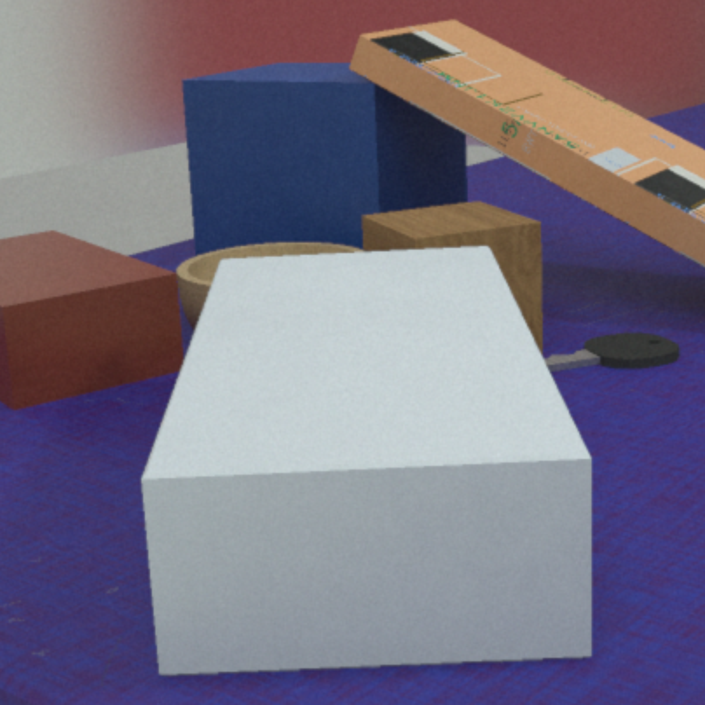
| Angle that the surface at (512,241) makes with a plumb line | 0° |
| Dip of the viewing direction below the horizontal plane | 17° |
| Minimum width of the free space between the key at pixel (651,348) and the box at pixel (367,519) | 9 mm |
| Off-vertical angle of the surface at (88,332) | 0° |
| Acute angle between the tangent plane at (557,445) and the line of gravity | 89° |
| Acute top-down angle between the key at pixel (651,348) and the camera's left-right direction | 20° |
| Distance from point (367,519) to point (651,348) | 203 mm |
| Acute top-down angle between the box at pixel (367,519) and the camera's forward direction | 0° |
